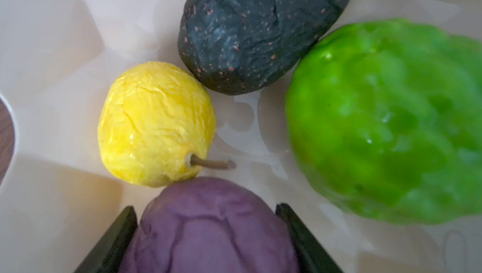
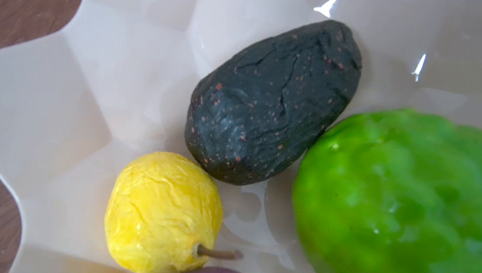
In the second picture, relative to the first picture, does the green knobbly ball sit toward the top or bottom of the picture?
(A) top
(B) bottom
B
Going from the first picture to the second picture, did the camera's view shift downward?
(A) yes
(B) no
B
